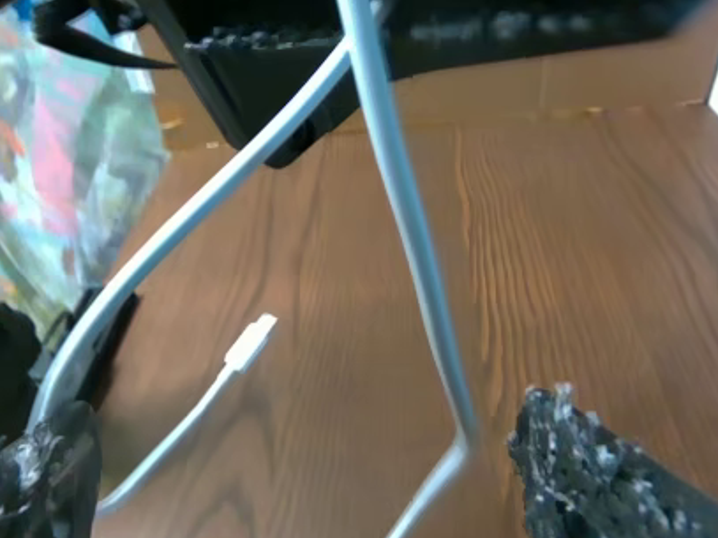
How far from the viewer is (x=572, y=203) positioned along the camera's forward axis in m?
0.72

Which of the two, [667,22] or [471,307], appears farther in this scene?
[471,307]

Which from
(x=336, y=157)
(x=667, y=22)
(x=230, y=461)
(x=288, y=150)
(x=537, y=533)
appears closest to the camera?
(x=667, y=22)

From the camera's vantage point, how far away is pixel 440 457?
486 millimetres

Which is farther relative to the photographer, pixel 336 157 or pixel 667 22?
pixel 336 157

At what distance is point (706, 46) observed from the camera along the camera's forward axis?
817mm

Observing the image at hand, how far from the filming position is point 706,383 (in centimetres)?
51.6

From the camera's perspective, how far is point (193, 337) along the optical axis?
0.61 m

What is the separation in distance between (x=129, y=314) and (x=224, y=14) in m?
0.61

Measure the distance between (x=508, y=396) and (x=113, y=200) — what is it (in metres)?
0.83

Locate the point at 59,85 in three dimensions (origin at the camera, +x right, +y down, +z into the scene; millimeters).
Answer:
(-504, -309, 900)

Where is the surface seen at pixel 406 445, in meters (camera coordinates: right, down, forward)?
(0.039, 0.149, 0.498)

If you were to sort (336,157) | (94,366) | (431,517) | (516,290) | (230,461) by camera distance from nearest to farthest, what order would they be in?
(431,517), (230,461), (94,366), (516,290), (336,157)

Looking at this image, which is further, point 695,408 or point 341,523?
point 695,408

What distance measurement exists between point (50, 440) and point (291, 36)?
7.4 cm

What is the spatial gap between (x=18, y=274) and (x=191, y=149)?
22.62 inches

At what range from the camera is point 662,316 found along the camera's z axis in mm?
574

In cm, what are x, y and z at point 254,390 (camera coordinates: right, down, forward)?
(-10.3, 11.9, 55.5)

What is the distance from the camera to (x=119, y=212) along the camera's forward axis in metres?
1.06

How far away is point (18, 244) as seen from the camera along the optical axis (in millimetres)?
1131

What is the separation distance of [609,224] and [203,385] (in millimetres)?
482

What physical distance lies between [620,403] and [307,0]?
50.1cm

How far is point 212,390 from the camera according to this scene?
55.7cm
